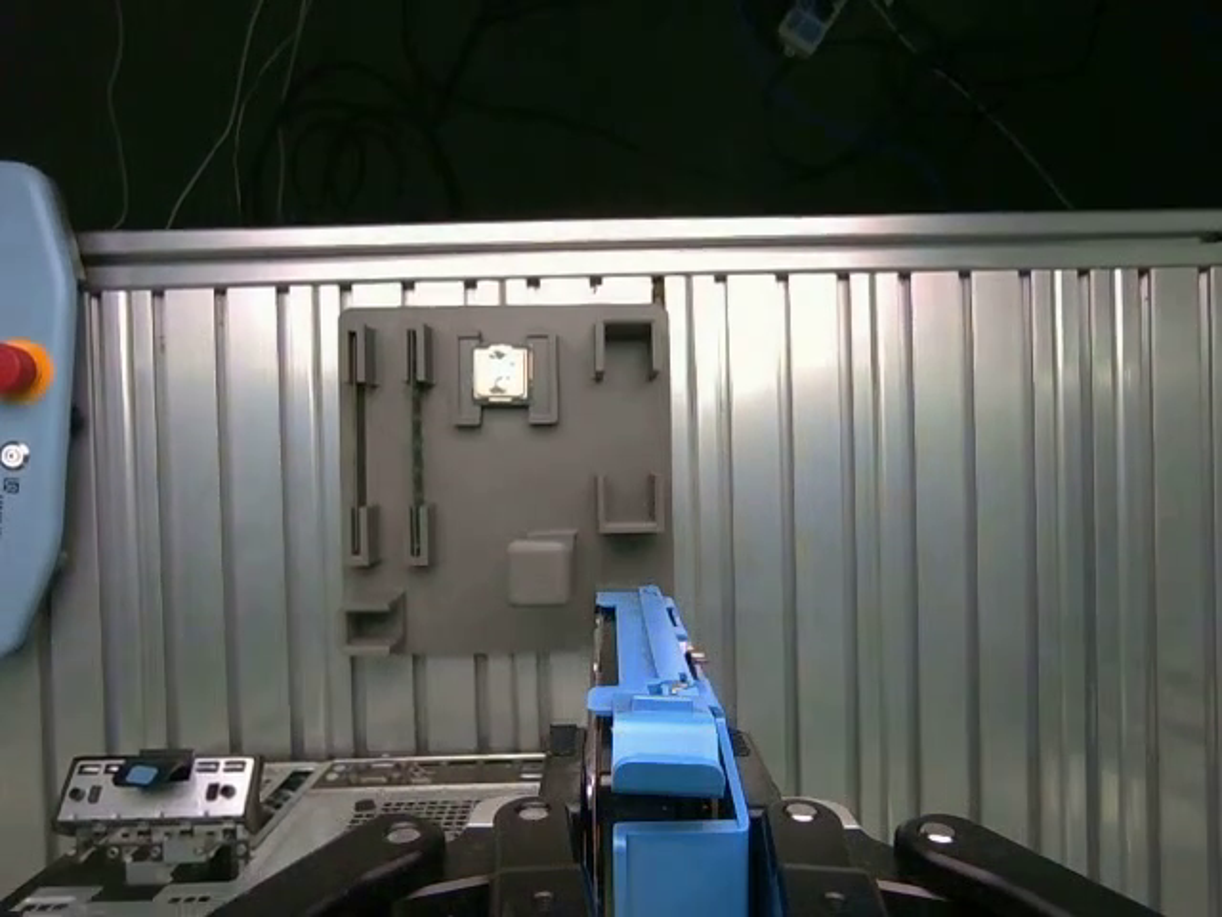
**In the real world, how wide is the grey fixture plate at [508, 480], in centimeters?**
20.0 centimeters

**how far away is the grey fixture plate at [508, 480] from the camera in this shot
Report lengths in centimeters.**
47.1 centimeters

